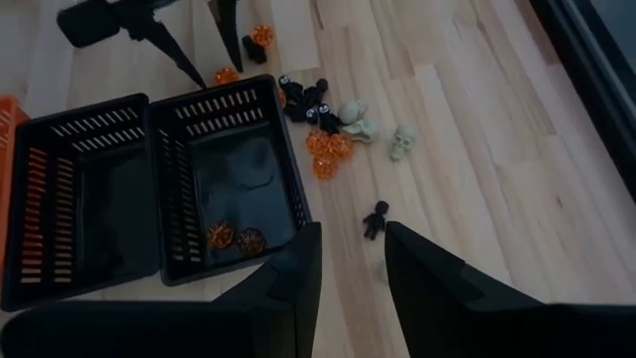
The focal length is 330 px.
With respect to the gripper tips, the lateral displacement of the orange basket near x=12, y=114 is 26.7 cm left.
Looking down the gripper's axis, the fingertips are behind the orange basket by 17.3 cm.
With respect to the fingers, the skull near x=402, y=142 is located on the right.
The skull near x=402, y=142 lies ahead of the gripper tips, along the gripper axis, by 20.1 cm.
